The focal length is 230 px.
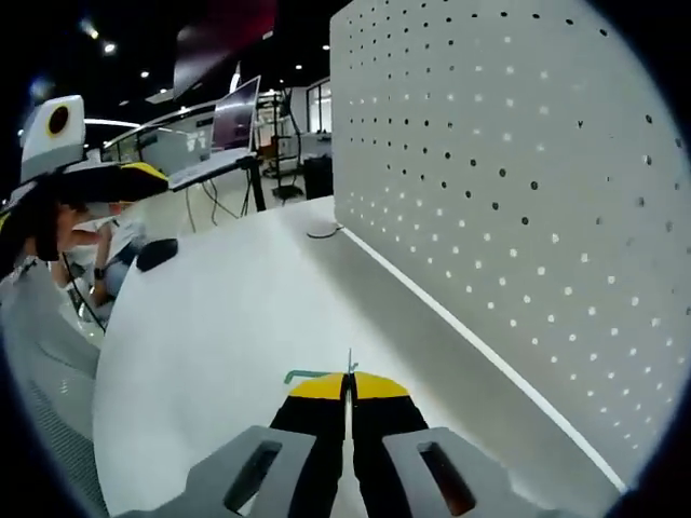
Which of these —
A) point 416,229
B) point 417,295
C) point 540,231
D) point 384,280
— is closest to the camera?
point 540,231

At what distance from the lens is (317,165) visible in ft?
7.635

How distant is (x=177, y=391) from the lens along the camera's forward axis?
14.2 centimetres

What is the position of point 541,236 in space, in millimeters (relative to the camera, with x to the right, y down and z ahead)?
(127, -20, 110)

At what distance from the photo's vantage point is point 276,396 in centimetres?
15.5

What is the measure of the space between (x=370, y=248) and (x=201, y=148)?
607.3 centimetres

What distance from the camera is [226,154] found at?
593 millimetres

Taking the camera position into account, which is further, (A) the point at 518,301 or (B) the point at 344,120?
(B) the point at 344,120

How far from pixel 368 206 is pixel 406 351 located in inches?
7.31

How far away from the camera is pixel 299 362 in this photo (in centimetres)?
18.4

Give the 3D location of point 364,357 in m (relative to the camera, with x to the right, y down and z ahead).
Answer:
(0.013, 0.079, 0.187)

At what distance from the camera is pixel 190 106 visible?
12.628ft

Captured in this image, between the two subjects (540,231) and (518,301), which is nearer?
(540,231)

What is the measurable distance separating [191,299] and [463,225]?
0.317 m

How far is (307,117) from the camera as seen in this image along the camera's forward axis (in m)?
5.139

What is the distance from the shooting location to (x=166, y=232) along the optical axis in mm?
2290

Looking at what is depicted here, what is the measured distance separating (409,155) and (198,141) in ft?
20.182

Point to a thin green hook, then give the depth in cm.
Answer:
(306, 373), 17.4 cm
